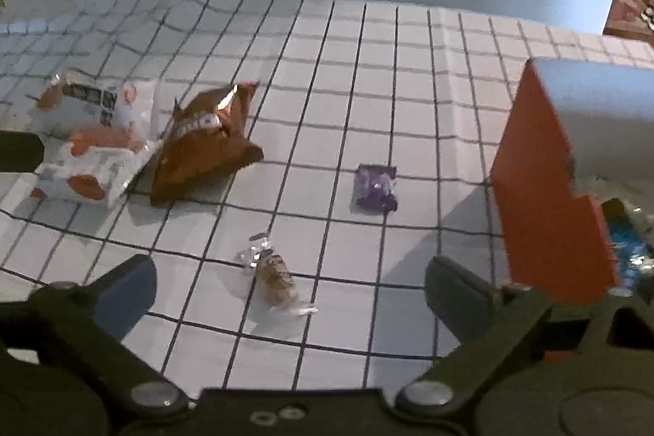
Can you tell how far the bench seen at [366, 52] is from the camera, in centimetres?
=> 46.3 centimetres
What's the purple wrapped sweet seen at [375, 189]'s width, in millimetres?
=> 31 millimetres
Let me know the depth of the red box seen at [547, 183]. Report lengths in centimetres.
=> 23.2 centimetres
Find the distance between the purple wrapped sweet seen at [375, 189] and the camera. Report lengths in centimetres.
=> 32.5 centimetres
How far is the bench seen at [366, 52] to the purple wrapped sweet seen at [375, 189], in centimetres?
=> 18.9 centimetres
